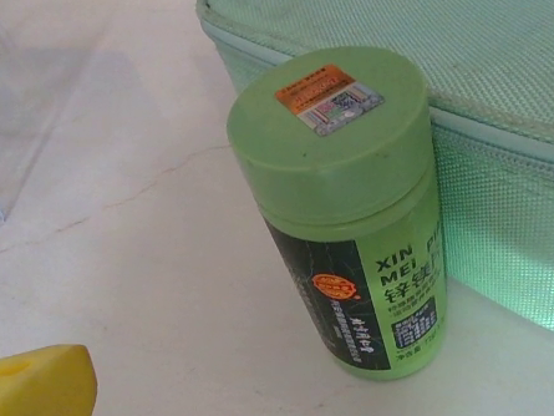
Is the green bottle at <329, 131> less than 80 mm from the gripper's fingertips? yes
